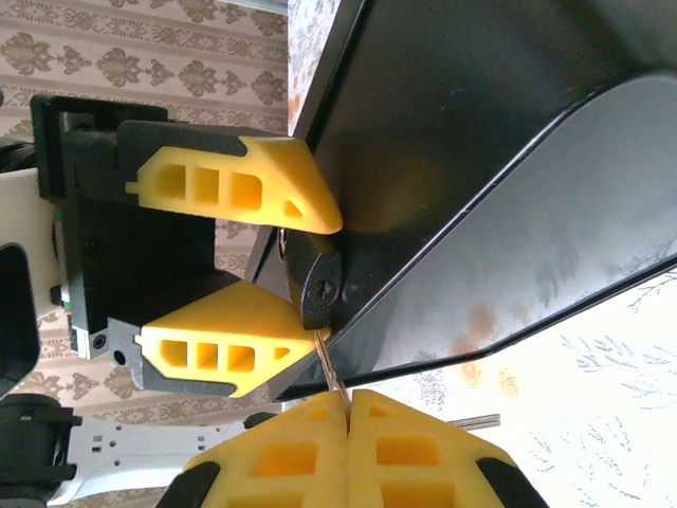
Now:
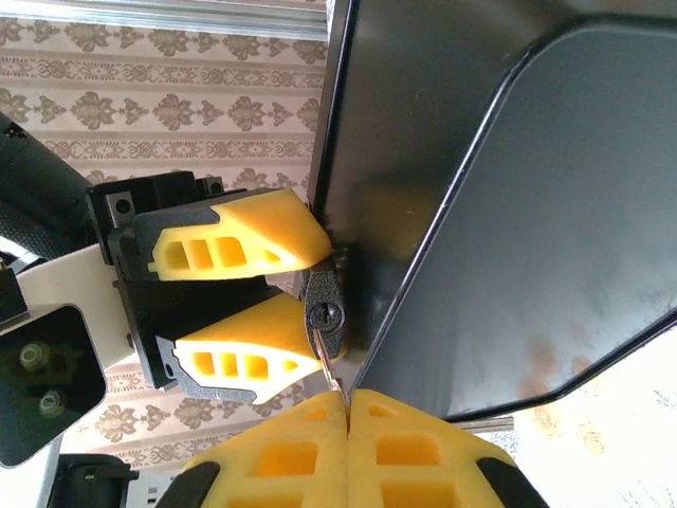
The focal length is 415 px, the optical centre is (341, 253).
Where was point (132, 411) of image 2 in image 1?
[57, 379]
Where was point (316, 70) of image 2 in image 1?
[274, 43]
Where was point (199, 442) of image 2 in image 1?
[129, 413]
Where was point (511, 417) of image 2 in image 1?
[441, 370]
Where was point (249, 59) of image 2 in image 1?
[204, 23]
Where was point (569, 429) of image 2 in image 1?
[490, 376]
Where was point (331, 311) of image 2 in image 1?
moved
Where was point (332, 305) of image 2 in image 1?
moved
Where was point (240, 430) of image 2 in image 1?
[174, 401]
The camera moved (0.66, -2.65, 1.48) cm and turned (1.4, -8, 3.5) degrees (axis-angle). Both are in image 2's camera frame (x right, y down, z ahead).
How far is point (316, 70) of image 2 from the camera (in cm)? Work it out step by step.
In image 1: (274, 43)
Lens distortion: small
Without the rotation = (274, 43) rotated by (-1.4, 8, -3.5) degrees = (321, 61)
Shift in y = 61 - 70 = -9 px, too small to triangulate
Estimated depth ≈ 85.1 cm
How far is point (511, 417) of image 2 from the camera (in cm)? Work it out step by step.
In image 1: (441, 370)
Lens distortion: small
Without the rotation = (441, 370) rotated by (-1.4, 8, -3.5) degrees = (514, 378)
Shift in y = 378 - 417 = -39 px
Pixels from centre = 378 - 253 = 125 px
Depth = (focal length · move down - pixels from centre · move ahead) / shift = (415 · (-2.65) - 125 · 1.48) / (-39) = (-1099.75 - 185) / (-39) = -1284.75 / (-39) = 32.9 cm
